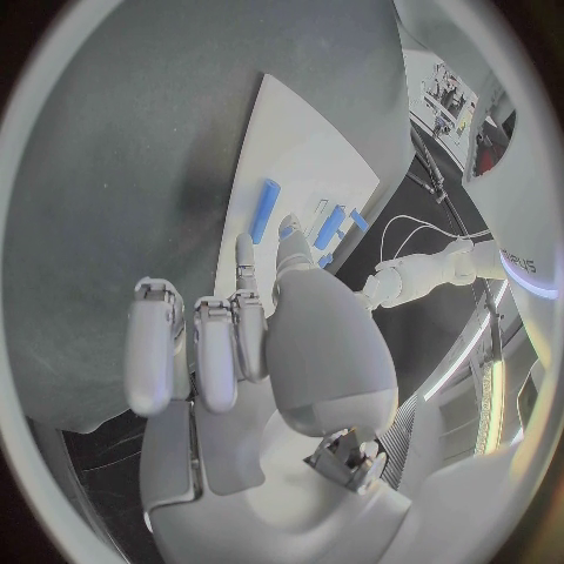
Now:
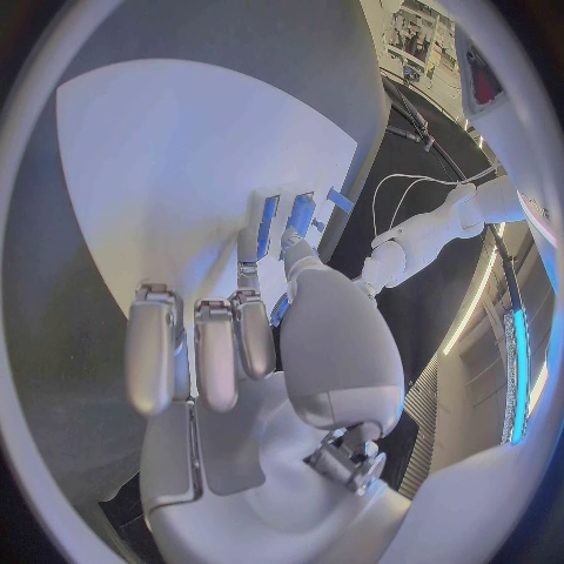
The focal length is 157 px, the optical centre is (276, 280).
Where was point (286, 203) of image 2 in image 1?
[329, 206]
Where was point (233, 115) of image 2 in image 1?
[322, 145]
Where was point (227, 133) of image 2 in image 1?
[317, 153]
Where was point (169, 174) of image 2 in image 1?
[289, 161]
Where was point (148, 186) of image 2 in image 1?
[280, 160]
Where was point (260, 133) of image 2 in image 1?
[329, 159]
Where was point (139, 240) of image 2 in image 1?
[262, 185]
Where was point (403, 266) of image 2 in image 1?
[399, 291]
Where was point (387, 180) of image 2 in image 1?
[398, 218]
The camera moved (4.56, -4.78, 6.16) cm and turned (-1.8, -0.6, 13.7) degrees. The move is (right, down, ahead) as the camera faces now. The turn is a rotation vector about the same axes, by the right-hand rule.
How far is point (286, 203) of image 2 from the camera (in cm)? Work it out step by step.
Match in image 1: (329, 206)
Lens distortion: too large to triangulate
Depth ≈ 14.0 cm
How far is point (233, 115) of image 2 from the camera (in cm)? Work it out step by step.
Match in image 1: (322, 145)
Lens distortion: too large to triangulate
Depth ≈ 7.0 cm
